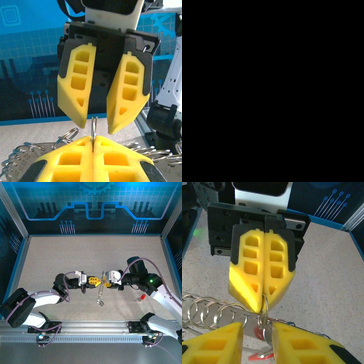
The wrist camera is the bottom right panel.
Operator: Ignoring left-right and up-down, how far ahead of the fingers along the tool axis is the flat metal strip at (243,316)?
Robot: Approx. 1.4 cm.
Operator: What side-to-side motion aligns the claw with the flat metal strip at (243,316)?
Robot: 1.0 cm left.
